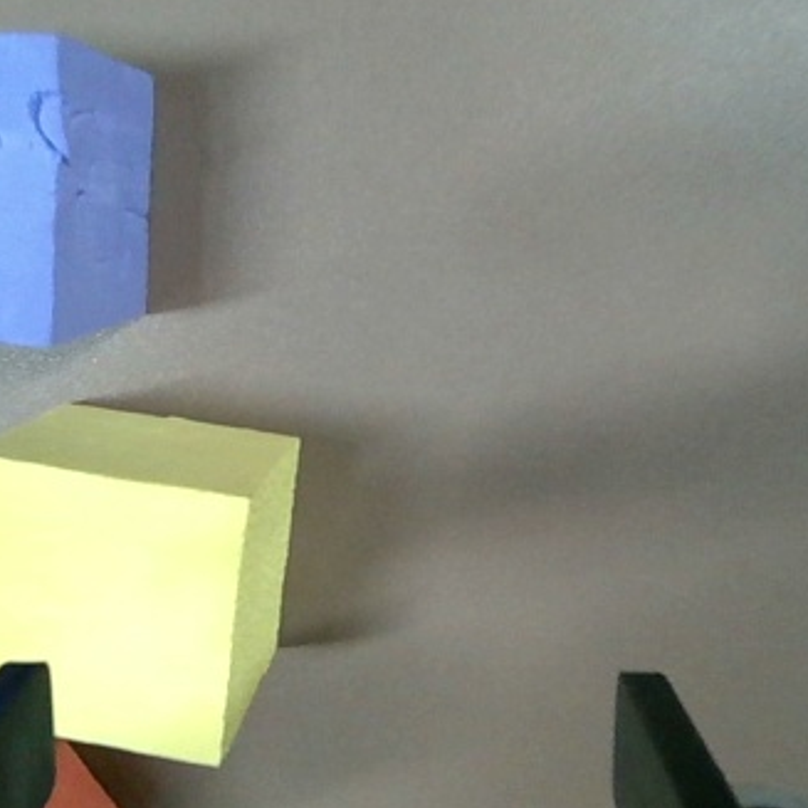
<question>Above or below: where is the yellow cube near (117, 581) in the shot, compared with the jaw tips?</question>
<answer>above</answer>
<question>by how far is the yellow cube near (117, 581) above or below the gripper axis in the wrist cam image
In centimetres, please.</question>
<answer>1.2 up</answer>
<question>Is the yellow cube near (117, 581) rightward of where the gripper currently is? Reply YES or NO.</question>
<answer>NO</answer>
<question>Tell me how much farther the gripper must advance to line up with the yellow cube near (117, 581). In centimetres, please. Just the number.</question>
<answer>3.7</answer>
